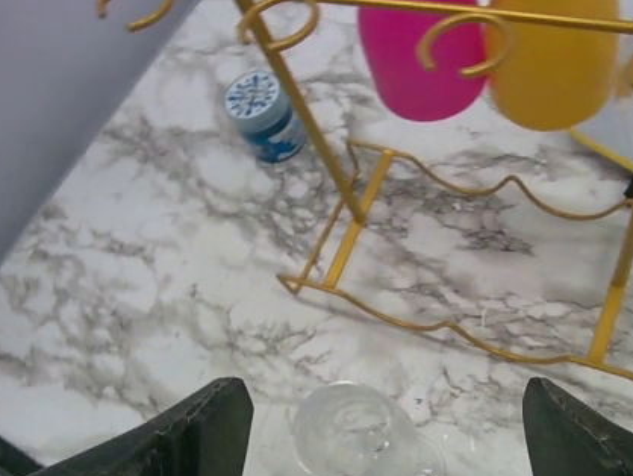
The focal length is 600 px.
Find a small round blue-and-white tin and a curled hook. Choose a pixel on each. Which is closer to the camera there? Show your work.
Small round blue-and-white tin: at (258, 105), depth ≈ 58.9 cm
Curled hook: at (450, 21), depth ≈ 22.8 cm
Comparison: 22.8 < 58.9
Closer to the camera: curled hook
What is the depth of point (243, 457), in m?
0.146
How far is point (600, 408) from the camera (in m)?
0.481
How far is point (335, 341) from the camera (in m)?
0.552
